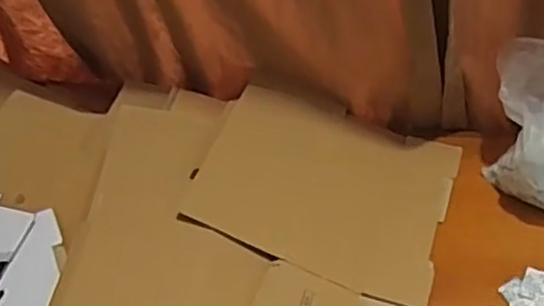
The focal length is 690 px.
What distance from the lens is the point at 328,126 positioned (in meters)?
0.959

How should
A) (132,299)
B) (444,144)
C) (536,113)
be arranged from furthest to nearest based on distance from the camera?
(444,144) > (536,113) > (132,299)

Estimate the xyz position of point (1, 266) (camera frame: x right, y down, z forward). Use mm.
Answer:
(-305, 129, 805)

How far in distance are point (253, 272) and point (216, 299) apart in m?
0.056

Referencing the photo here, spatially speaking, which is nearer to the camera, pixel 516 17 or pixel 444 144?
pixel 516 17

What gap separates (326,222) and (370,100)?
21.2 cm

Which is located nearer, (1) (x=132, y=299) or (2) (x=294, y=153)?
(1) (x=132, y=299)

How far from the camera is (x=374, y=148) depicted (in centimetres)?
93.7

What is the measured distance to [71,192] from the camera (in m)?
0.868

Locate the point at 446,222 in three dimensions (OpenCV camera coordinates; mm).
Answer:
(224, 90, 864)

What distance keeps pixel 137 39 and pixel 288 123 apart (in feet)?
0.807

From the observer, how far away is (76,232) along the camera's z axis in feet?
2.683

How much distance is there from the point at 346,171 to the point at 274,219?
12.8cm

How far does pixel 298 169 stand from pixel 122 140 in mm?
229

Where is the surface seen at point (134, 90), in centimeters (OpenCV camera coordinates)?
(-19.2, -8.7, 98.6)

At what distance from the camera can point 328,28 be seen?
2.835 feet

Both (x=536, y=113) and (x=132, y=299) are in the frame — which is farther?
(x=536, y=113)

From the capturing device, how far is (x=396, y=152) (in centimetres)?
93.8

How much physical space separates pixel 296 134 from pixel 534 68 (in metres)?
0.318

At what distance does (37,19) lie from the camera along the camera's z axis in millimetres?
1098

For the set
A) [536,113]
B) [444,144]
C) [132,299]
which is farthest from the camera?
[444,144]

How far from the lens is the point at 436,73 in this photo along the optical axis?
2.830 feet

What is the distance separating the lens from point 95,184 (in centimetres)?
86.8
